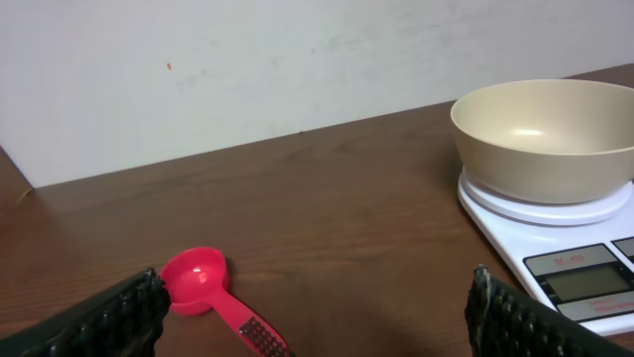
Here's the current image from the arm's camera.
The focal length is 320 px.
Is it the red scoop or the bowl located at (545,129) that's closer to the gripper fingers? the red scoop
